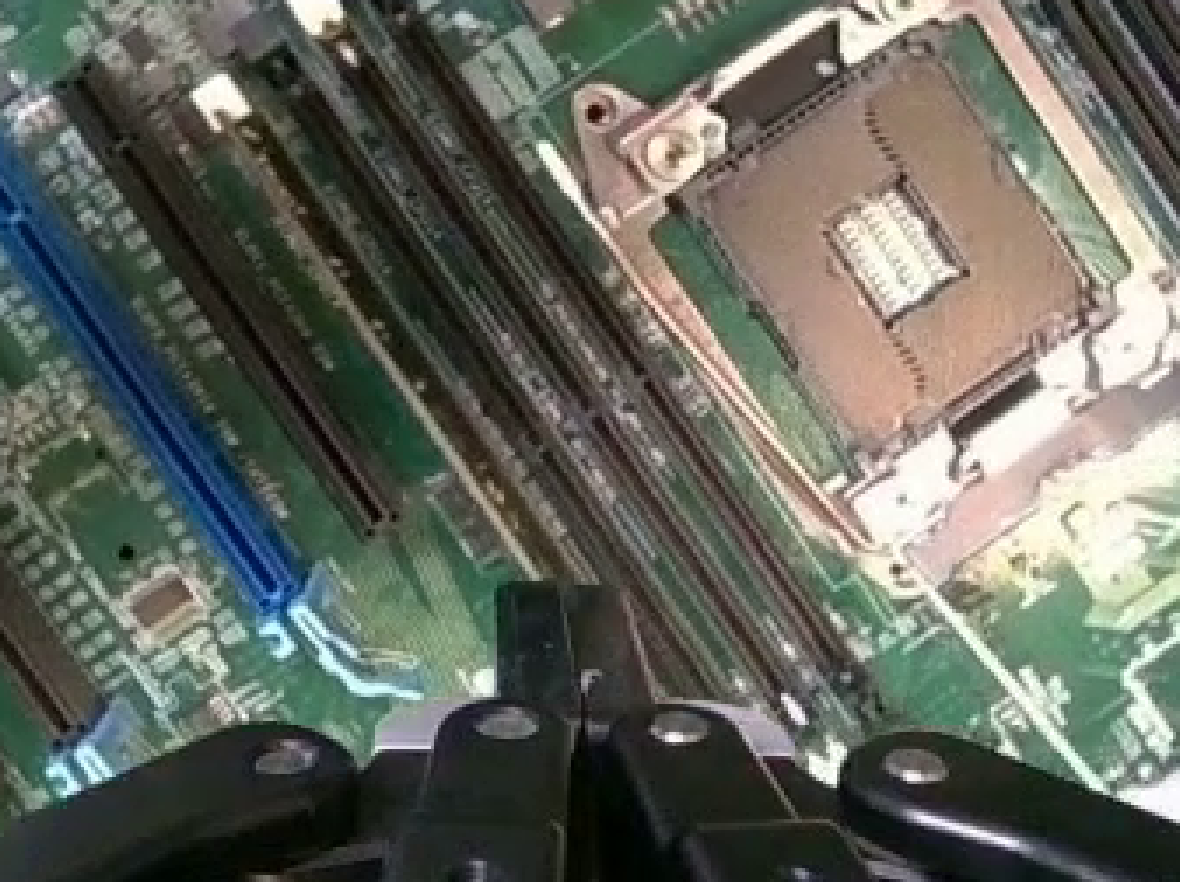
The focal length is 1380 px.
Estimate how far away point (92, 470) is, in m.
0.231
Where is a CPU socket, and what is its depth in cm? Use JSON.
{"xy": [877, 239], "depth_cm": 23.1}
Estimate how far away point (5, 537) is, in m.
0.232
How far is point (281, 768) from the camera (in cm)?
10.3
